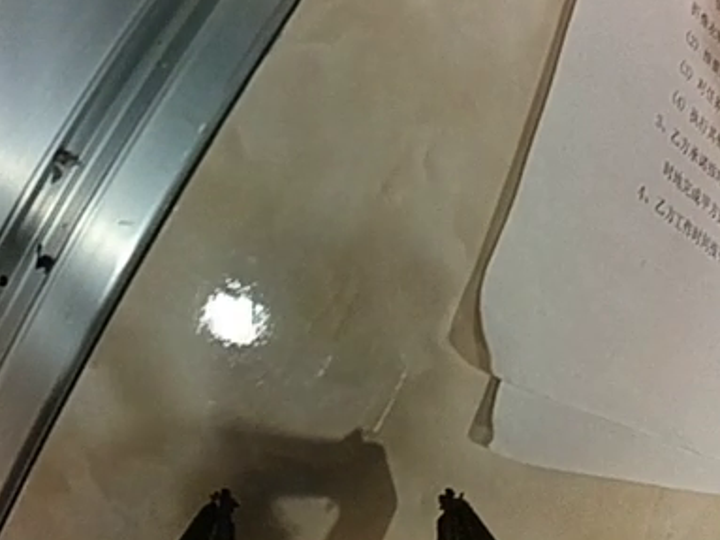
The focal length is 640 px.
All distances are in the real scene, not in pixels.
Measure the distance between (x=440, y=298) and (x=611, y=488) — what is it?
70 mm

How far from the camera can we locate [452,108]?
0.111 meters

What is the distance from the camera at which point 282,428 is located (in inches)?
4.05

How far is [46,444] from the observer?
8.7cm

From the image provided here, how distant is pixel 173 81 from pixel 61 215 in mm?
26

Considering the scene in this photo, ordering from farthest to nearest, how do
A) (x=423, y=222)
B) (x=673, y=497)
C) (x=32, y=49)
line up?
1. (x=673, y=497)
2. (x=423, y=222)
3. (x=32, y=49)

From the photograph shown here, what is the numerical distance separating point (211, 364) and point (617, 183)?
9.1 centimetres

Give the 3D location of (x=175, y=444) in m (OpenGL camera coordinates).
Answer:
(-0.028, -0.028, -0.095)

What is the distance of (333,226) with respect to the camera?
0.340 feet

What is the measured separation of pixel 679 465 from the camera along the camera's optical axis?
14.9 cm

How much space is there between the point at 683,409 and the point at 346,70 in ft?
0.386

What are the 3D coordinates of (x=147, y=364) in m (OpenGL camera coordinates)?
(-0.032, -0.015, -0.093)

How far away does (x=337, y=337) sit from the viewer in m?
0.106

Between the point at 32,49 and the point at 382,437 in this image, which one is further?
the point at 382,437

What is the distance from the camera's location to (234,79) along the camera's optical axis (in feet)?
0.312

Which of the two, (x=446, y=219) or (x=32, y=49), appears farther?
(x=446, y=219)

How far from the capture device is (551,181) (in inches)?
4.80

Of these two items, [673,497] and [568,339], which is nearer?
[568,339]

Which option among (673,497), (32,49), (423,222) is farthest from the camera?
(673,497)

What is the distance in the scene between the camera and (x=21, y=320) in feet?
0.277

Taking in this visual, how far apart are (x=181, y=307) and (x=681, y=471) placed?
0.437ft

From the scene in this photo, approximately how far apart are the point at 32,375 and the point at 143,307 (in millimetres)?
20

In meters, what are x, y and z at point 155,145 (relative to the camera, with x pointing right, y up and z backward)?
(-0.030, 0.018, -0.090)
